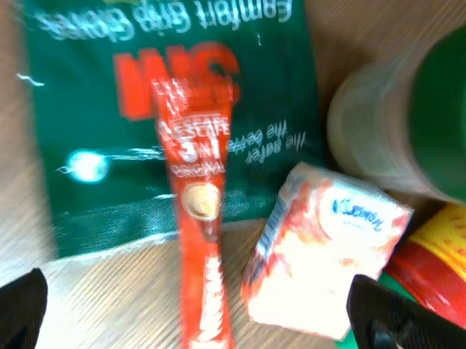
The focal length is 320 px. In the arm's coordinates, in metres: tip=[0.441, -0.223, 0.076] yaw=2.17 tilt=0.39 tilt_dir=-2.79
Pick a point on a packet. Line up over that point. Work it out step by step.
Packet: at (337, 223)
Where the gripper would land: (183, 231)
Error right in the image ~ 0.069 m
Error up in the image ~ 0.009 m
Image right, in the arm's axes = (cos(yaw), sin(yaw)) = (cos(2.17), sin(2.17)) = (-0.564, 0.826)
Image up, in the arm's axes = (-sin(yaw), cos(yaw)) = (-0.826, -0.564)
Move = error right * image right + error up * image up = 0.069 * (-0.564, 0.826) + 0.009 * (-0.826, -0.564) = (-0.046, 0.052) m
Goal = tip + move = (0.441, -0.223) + (-0.046, 0.052) = (0.395, -0.171) m
Length of the move = sqrt((-0.046)**2 + 0.052**2) = 0.069 m
Lined up already (within 0.02 m)? 0.069 >= 0.02, so no
